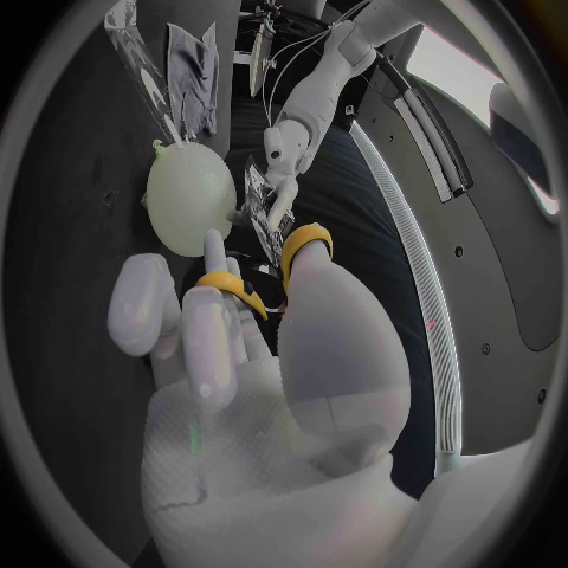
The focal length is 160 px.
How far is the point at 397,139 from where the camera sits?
1.281 meters

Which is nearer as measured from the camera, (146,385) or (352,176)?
(146,385)

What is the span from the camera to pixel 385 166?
1.509 m

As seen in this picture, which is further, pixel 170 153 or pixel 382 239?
pixel 382 239

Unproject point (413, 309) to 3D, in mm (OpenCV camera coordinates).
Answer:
(1171, 185, 1099)

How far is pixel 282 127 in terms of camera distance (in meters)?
0.254

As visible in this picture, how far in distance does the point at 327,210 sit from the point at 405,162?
1164mm

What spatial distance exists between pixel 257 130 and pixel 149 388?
187.4 centimetres

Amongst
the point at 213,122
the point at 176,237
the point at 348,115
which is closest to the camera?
the point at 176,237

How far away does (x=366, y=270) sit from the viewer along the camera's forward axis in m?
1.067

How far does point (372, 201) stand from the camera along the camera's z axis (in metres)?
1.451

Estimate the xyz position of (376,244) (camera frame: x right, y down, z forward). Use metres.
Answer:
(0.840, -0.268, 1.216)

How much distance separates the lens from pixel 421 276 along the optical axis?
1134 millimetres

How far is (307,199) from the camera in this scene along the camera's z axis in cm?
113.4

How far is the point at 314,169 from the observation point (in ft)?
4.352

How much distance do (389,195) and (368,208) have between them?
0.462 metres

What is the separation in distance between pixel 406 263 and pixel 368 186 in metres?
0.823

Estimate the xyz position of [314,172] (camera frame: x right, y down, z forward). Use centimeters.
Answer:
(31.7, -81.6, 131.4)

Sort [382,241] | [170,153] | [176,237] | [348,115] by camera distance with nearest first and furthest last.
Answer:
[170,153]
[176,237]
[382,241]
[348,115]

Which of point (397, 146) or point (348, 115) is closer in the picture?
point (397, 146)

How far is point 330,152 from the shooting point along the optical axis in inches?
63.55

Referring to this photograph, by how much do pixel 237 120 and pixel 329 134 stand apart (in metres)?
1.298

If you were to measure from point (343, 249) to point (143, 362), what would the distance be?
1147 mm
